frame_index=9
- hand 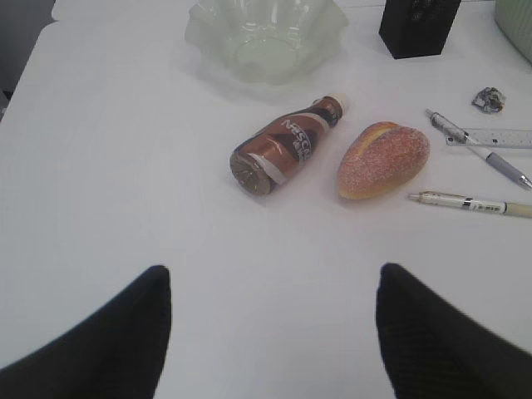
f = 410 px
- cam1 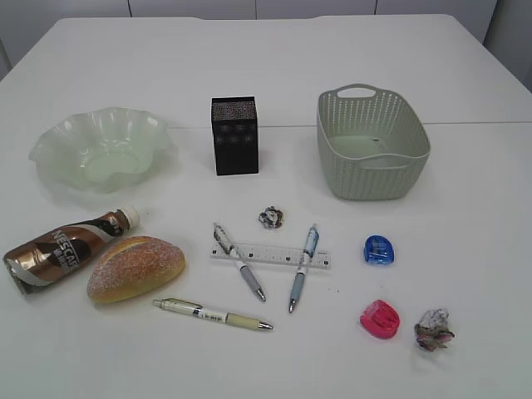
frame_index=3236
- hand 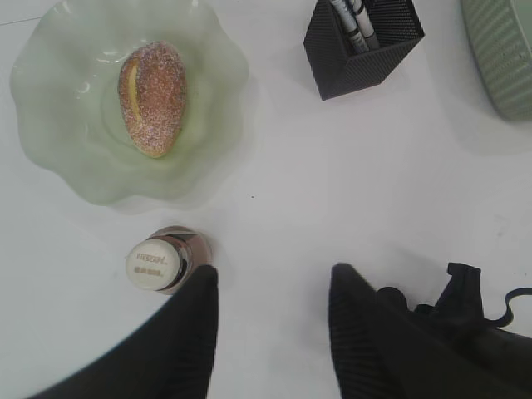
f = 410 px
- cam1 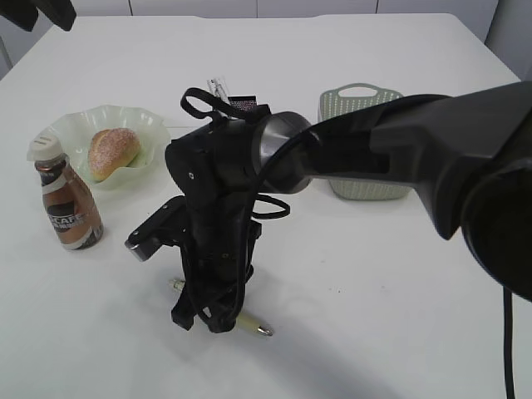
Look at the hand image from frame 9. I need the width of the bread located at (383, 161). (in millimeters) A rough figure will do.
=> For the bread located at (383, 161), the width is 65 millimetres.
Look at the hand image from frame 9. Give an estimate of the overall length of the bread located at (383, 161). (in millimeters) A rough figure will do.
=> The real-world length of the bread located at (383, 161) comes to approximately 101 millimetres.
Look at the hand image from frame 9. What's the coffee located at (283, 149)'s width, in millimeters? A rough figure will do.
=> To fit around the coffee located at (283, 149), the fingers should spread 56 millimetres.
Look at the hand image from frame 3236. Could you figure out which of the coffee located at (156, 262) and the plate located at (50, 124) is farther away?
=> As for the coffee located at (156, 262) and the plate located at (50, 124), the farther away is the plate.
